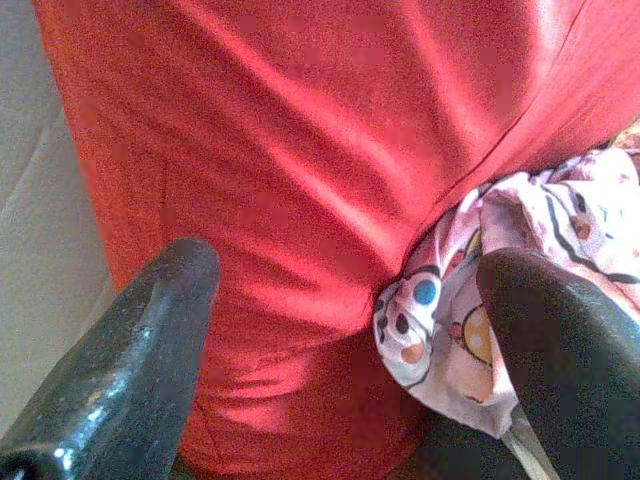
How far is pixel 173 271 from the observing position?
79mm

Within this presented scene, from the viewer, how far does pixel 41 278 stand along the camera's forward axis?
326mm

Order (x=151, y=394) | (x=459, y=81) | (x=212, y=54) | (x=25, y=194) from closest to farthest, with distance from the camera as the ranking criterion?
(x=151, y=394)
(x=212, y=54)
(x=459, y=81)
(x=25, y=194)

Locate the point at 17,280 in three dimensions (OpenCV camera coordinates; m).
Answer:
(-0.241, 0.031, 0.314)

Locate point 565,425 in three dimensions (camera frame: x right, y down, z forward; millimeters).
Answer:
(43, 32, 69)

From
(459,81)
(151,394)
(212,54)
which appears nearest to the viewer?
(151,394)

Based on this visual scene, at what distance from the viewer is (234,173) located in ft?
0.578

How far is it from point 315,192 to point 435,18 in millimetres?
93

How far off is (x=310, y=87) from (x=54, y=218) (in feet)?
0.839

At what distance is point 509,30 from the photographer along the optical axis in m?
0.188

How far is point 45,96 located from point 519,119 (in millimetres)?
324

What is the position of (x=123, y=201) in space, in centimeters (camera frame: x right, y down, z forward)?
(-9.4, -1.9, 19.0)

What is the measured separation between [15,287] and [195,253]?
12.38 inches

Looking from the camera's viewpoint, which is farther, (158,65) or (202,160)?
(202,160)

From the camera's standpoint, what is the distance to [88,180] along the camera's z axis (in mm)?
193

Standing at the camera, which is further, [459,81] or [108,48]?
[459,81]

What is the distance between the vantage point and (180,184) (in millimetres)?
177

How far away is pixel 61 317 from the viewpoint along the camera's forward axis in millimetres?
358

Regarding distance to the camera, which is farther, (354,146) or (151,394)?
(354,146)

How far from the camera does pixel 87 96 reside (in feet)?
0.505

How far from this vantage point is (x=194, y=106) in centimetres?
14.9

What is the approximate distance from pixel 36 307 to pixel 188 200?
0.248 meters

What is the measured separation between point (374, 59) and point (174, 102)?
8.1cm
